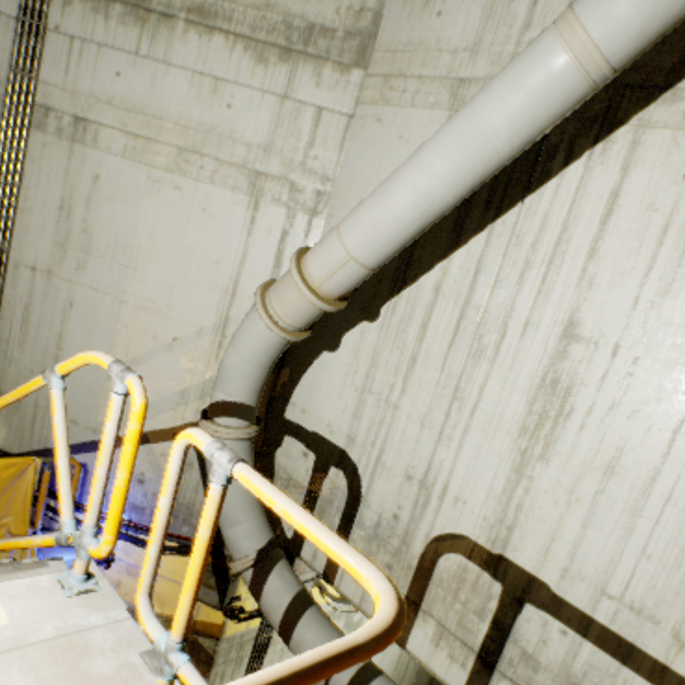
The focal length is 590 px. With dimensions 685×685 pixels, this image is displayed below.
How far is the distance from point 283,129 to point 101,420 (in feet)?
13.8

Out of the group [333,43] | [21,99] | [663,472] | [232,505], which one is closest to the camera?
[663,472]

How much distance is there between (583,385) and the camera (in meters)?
4.63

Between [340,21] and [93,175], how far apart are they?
3.29 metres

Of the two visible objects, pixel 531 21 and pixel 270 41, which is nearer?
pixel 531 21

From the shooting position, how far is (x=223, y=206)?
6.95m

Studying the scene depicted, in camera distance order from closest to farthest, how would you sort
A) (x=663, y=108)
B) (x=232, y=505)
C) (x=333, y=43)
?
(x=663, y=108) < (x=232, y=505) < (x=333, y=43)

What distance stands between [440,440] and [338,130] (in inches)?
139

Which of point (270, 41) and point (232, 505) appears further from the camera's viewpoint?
point (270, 41)

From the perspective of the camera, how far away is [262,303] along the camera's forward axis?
17.5 ft

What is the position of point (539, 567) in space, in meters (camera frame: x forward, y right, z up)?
(4.71, 1.60, -1.84)

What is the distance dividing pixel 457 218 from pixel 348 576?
3.76m

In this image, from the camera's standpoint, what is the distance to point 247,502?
6045mm

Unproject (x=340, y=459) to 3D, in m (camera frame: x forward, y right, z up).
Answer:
(6.28, -0.03, -1.27)

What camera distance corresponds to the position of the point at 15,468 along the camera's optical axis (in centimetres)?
662

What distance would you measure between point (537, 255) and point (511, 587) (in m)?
2.79

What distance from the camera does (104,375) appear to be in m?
7.43

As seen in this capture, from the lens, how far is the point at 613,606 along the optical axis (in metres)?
4.30

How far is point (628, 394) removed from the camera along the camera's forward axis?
4.40 m

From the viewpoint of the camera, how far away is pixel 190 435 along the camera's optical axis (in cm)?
263

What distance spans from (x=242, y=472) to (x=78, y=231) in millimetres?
5938

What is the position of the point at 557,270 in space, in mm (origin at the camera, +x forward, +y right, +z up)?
(4878, 1737, 568)

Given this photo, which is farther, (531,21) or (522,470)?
(531,21)
